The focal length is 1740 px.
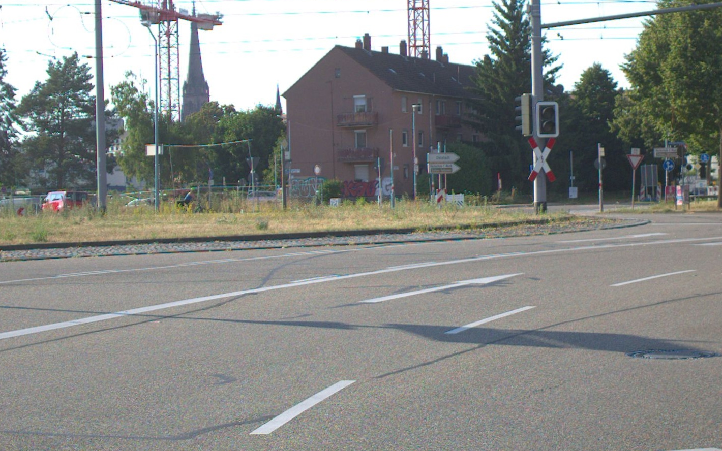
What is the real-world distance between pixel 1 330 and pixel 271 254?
1262 cm

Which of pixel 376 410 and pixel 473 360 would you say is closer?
pixel 376 410

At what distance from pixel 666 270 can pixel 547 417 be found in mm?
14092

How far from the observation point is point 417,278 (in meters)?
23.8

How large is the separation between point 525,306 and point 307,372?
20.6ft

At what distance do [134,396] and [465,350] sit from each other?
12.7ft

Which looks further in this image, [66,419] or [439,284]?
[439,284]

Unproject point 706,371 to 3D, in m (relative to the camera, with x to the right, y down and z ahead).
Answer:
(2.64, 1.11, 13.34)

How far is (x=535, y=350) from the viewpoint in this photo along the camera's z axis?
14.9 m

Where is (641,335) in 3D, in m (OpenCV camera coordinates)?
(2.61, 1.02, 16.18)

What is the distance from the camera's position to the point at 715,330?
16.5 metres

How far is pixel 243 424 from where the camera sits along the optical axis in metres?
10.7

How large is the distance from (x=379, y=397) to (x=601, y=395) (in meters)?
1.53

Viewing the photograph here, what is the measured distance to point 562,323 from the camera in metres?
17.5

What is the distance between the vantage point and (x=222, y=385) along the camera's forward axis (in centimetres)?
1265

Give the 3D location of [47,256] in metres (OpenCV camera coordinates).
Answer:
(-5.35, 0.52, 29.70)

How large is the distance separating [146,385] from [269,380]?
923mm

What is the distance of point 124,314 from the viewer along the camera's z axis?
1897 cm

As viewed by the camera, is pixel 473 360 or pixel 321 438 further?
pixel 473 360

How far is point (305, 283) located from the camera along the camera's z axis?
23.4 m

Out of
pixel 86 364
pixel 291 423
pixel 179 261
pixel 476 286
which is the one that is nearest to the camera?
pixel 291 423

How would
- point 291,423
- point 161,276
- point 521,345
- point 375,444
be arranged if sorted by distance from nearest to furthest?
point 375,444 → point 291,423 → point 521,345 → point 161,276

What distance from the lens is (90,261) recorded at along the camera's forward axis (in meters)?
28.7
